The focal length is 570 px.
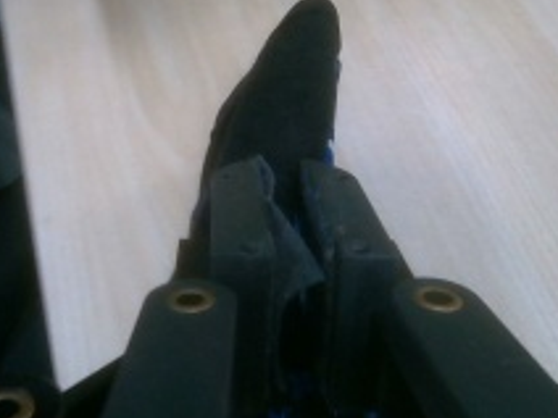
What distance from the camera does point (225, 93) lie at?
0.209 meters

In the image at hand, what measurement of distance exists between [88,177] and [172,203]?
34 mm

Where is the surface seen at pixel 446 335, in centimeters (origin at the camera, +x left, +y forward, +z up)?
(-1.9, 6.7, -1.4)

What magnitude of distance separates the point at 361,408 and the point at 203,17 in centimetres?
17.9

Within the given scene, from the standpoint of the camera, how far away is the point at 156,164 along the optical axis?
7.91 inches

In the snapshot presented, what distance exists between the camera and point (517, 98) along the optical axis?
19.6 centimetres

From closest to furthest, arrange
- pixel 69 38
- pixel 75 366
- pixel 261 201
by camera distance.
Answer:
pixel 261 201
pixel 75 366
pixel 69 38

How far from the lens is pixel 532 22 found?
206 millimetres

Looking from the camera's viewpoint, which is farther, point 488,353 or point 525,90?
point 525,90

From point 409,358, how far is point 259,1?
0.185 metres

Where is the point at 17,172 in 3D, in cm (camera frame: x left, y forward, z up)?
(15.5, 32.4, 2.2)

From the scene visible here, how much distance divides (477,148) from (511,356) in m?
0.138

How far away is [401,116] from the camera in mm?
198

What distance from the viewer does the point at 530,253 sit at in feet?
0.584

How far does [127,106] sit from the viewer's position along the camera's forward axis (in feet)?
0.692

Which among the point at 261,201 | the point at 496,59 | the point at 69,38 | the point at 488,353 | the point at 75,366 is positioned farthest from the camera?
the point at 69,38

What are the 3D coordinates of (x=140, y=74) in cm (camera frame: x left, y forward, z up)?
(5.4, 21.6, 5.2)

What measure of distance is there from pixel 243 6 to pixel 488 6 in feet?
0.298

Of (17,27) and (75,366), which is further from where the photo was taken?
(17,27)

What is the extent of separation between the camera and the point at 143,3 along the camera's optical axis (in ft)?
0.748

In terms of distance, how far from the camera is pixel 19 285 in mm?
303

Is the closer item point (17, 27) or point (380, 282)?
point (380, 282)
